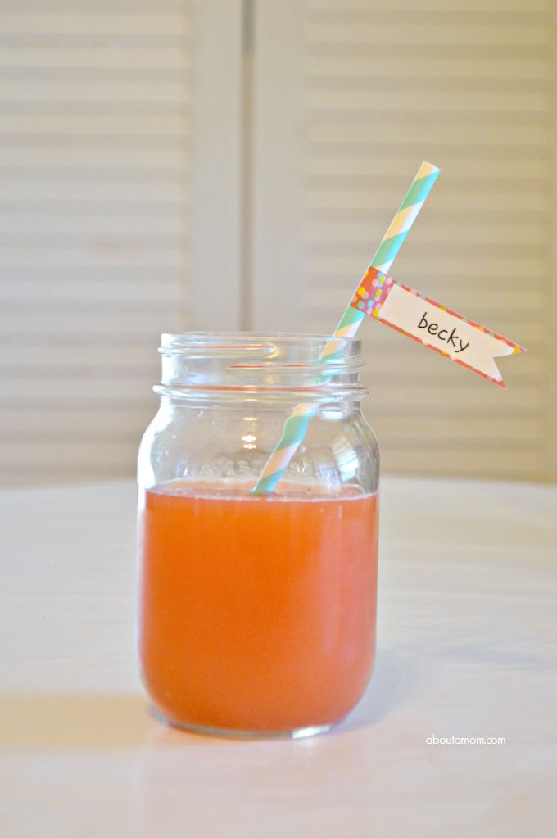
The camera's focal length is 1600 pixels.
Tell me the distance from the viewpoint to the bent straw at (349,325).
20.6 inches.
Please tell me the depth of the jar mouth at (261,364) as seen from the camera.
20.6 inches.
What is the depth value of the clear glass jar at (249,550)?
20.2 inches.
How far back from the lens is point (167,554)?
20.6 inches.
